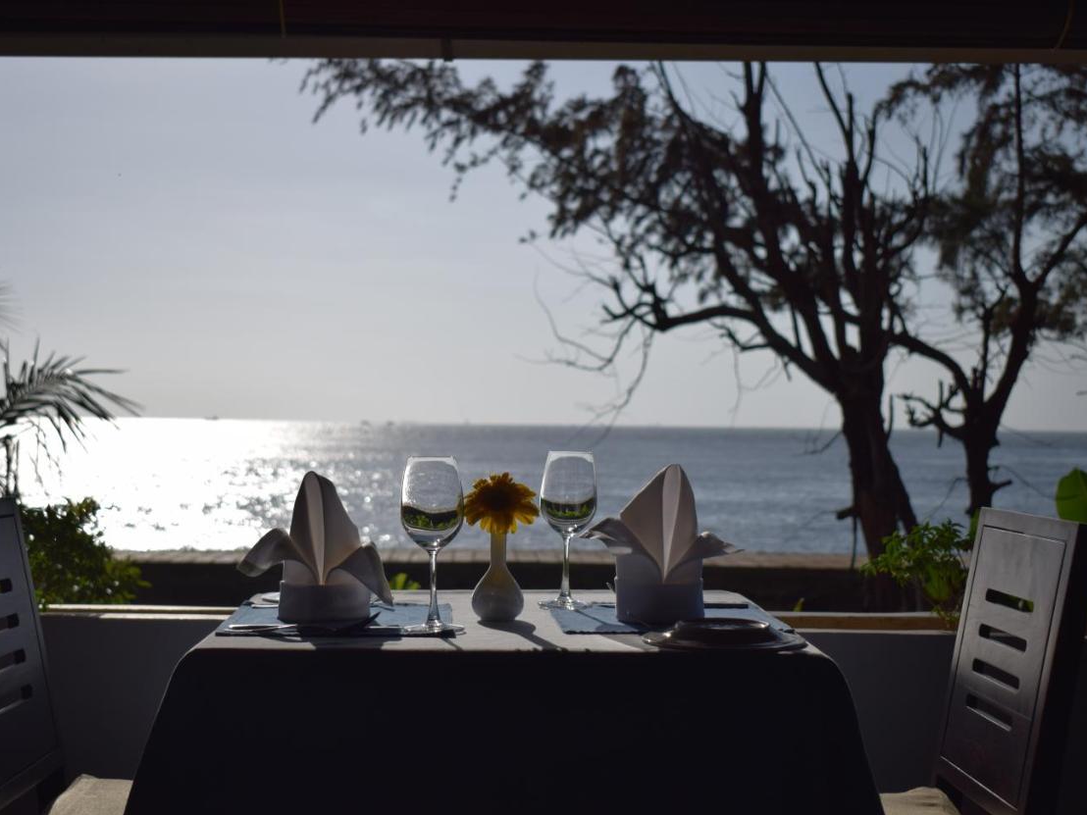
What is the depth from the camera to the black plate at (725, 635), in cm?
158.6
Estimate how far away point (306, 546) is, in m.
1.81
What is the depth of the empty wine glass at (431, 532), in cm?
176.4
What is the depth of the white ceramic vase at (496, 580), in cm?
181.0
